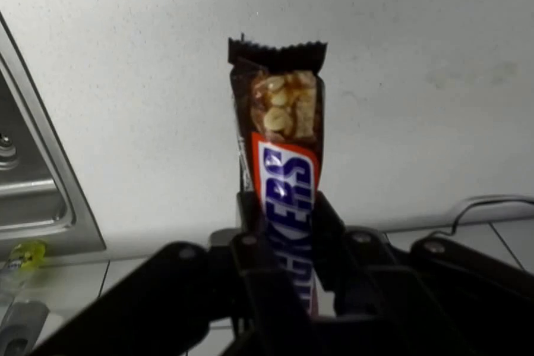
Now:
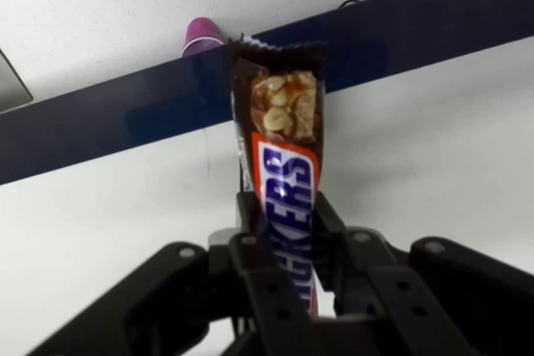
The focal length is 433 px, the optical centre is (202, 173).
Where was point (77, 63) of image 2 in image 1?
[157, 227]
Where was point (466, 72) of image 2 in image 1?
out of view
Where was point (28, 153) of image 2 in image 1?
out of view
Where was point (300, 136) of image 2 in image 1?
moved
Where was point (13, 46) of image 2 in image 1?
[103, 206]
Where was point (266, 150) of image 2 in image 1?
moved
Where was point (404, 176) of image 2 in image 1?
out of view
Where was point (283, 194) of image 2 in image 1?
moved
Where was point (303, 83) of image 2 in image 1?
moved
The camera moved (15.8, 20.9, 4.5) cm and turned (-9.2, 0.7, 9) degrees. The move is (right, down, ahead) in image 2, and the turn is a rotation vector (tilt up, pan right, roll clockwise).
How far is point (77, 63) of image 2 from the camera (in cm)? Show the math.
Same point in image 1: (157, 227)
Lens distortion: small
Without the rotation = (157, 227) rotated by (9.2, -0.7, -9) degrees = (156, 164)
Shift in y = 164 - 63 = 101 px
Pixels from centre = 164 - 173 = -9 px
Depth = (focal length · move down - pixels from centre · move ahead) / shift = (433 · 20.9 - (-9) · 4.5) / 101 = (9049.7 - (-40.5)) / 101 = 9090.2 / 101 = 90.0 cm
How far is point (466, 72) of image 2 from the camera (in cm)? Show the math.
Same point in image 1: out of view, so can't triangulate
Estimated depth ≈ 19.0 cm
